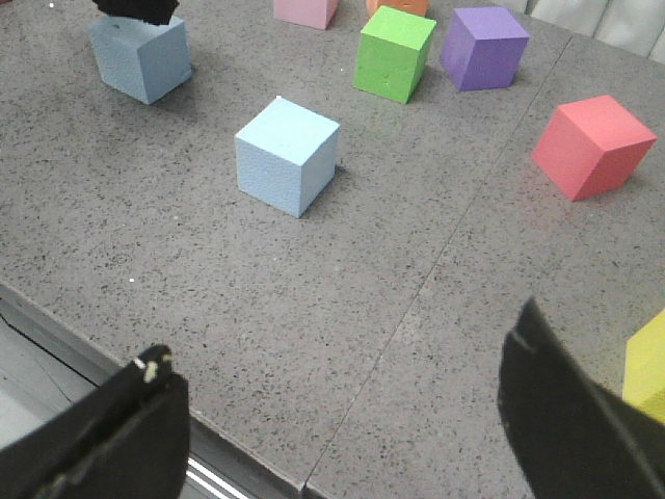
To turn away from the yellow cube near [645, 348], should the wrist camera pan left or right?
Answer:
Left
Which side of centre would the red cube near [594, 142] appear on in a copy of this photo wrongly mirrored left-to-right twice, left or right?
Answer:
Right
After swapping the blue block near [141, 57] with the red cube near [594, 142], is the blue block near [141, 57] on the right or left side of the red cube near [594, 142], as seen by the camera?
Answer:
Right
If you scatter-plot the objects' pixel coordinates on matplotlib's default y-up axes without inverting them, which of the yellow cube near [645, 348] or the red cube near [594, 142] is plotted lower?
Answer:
The red cube
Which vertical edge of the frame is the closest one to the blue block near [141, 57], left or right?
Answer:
Left
